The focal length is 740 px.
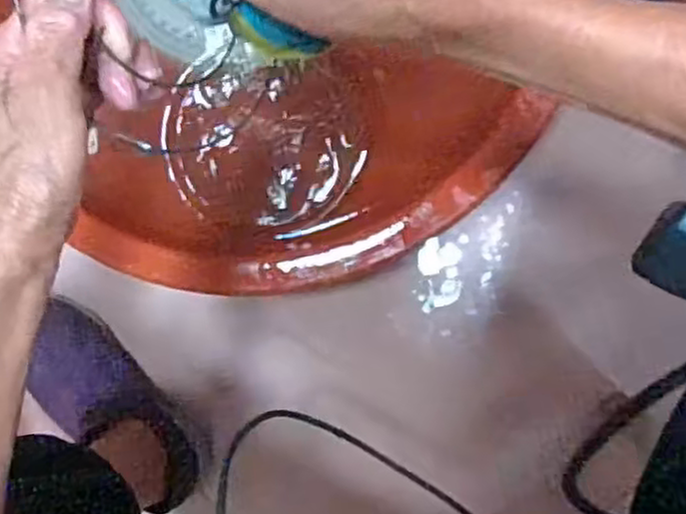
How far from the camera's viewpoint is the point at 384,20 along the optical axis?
0.267 meters

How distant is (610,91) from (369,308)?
0.485 m

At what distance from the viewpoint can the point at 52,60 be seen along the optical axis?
263 millimetres

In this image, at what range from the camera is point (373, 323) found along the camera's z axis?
726 millimetres

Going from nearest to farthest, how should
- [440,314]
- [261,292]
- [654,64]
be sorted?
[654,64]
[261,292]
[440,314]

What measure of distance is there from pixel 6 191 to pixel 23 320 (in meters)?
0.052

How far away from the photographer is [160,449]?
0.672m

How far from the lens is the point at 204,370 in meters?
0.745

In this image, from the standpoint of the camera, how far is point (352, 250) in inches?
23.41

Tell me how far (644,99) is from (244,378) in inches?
21.28

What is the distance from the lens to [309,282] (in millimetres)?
589

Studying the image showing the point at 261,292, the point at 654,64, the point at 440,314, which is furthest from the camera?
the point at 440,314

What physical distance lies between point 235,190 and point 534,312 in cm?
30.2

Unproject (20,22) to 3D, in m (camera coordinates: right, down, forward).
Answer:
(-0.128, -0.093, 0.270)

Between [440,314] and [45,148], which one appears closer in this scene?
[45,148]

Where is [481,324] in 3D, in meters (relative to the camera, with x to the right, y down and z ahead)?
(0.124, 0.061, 0.724)

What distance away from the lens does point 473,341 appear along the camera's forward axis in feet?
2.373

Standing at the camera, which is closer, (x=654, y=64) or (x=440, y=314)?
(x=654, y=64)

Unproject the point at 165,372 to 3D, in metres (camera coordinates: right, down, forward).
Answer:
(-0.193, 0.124, 0.780)

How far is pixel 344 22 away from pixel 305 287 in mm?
338

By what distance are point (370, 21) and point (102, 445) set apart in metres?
0.494

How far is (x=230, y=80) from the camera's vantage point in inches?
24.66
